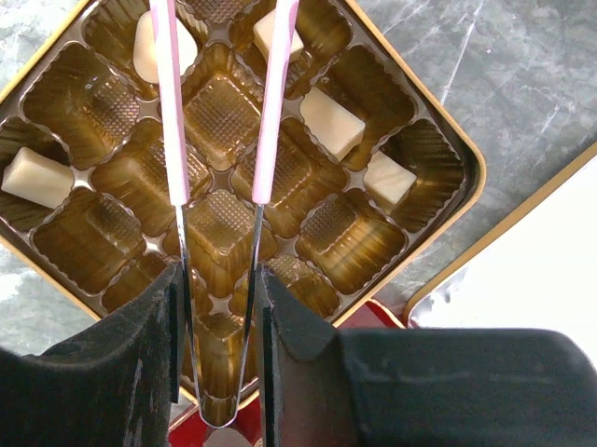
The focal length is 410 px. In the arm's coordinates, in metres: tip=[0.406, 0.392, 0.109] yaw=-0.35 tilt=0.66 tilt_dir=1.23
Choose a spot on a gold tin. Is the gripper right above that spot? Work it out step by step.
Gold tin: pixel (73, 111)
Spot straight below the gripper: (230, 226)
Offset right in the image ≈ -0.079 m
Offset up in the image ≈ 0.062 m
Image right, in the arm's axes = (cos(yaw), sin(yaw)) = (cos(-0.35), sin(-0.35)) = (0.939, -0.343)
Image up, in the arm's axes = (-sin(yaw), cos(yaw)) = (0.343, 0.939)
Move = offset right × image right + offset up × image up = -0.079 × (0.939, -0.343) + 0.062 × (0.343, 0.939) = (-0.053, 0.085) m
Goal = tip + move = (0.406, 0.392) + (-0.053, 0.085) = (0.353, 0.477) m
Distance to move = √((-0.053)² + 0.085²) = 0.100 m
Lined up (within 0.02 m)? 0.100 ≥ 0.02, so no
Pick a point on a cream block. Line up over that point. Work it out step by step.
Cream block: pixel (37, 179)
Spot straight below the gripper: (230, 226)
Offset right in the image ≈ -0.094 m
Offset up in the image ≈ 0.028 m
Image right, in the arm's axes = (cos(yaw), sin(yaw)) = (cos(-0.35), sin(-0.35)) = (0.939, -0.343)
Image up, in the arm's axes = (-sin(yaw), cos(yaw)) = (0.343, 0.939)
Move = offset right × image right + offset up × image up = -0.094 × (0.939, -0.343) + 0.028 × (0.343, 0.939) = (-0.079, 0.059) m
Goal = tip + move = (0.406, 0.392) + (-0.079, 0.059) = (0.327, 0.451) m
Distance to move = √((-0.079)² + 0.059²) = 0.099 m
Lined up to begin with (within 0.02 m)? 0.099 ≥ 0.02, so no
